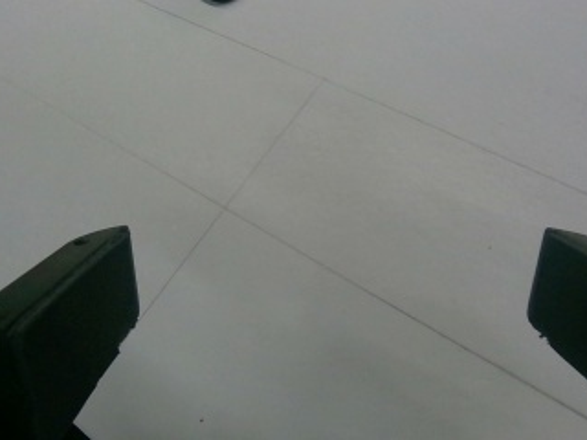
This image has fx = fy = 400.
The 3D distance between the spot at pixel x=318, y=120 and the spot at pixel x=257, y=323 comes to 4.3 in.
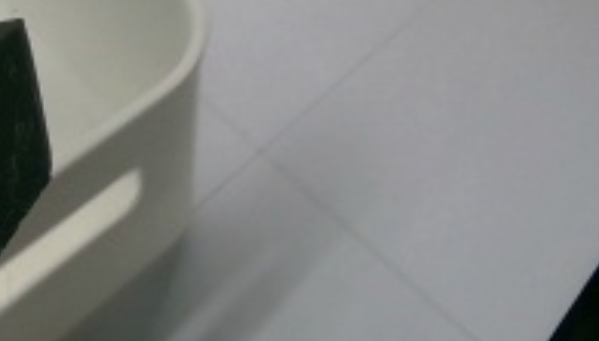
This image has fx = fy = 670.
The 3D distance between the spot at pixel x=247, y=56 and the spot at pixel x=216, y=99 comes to 0.9 in.
